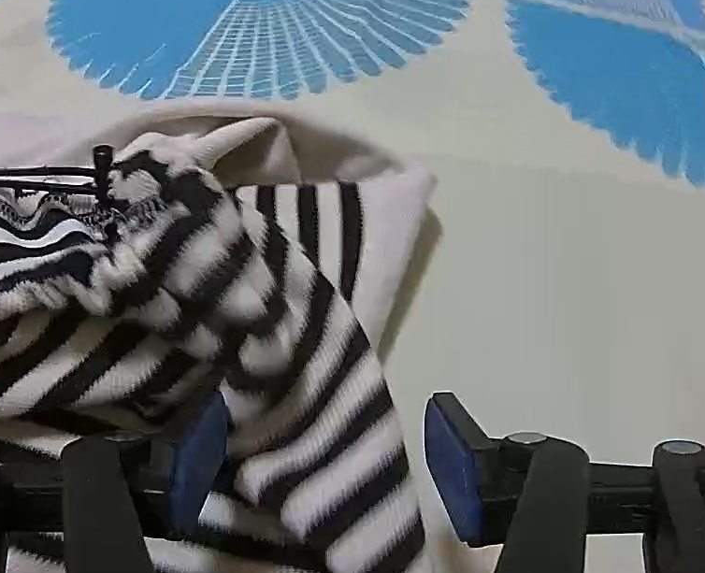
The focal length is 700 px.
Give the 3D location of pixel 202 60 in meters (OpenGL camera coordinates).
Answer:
(-0.081, 0.121, -0.357)

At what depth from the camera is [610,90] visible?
1.176ft

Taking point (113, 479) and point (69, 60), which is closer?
point (113, 479)

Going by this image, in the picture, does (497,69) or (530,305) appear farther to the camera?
(497,69)

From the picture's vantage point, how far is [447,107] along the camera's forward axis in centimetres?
34.1

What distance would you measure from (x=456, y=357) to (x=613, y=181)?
129 mm

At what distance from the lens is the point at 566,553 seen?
0.07 meters

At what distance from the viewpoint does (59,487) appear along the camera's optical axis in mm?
84

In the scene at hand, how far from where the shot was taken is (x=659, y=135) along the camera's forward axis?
13.31 inches

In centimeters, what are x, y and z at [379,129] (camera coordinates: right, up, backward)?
(1.3, 7.5, -32.9)

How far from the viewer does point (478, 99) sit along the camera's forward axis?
34.6cm

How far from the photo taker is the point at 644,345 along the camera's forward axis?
262mm

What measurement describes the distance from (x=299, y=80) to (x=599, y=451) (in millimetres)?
231

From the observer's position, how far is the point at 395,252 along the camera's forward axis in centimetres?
22.5

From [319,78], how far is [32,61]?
16.7 centimetres

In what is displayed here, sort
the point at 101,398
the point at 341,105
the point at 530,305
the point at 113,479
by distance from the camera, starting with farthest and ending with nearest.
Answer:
the point at 341,105 > the point at 530,305 > the point at 101,398 > the point at 113,479

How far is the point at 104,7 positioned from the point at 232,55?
0.337 feet

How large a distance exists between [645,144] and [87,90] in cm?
29.2

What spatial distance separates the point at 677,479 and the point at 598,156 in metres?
0.27

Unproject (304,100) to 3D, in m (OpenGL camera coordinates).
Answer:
(-0.024, 0.092, -0.339)

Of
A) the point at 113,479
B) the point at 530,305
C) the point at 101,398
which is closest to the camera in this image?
the point at 113,479

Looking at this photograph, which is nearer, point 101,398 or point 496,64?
point 101,398

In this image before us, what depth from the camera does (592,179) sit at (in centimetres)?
31.6
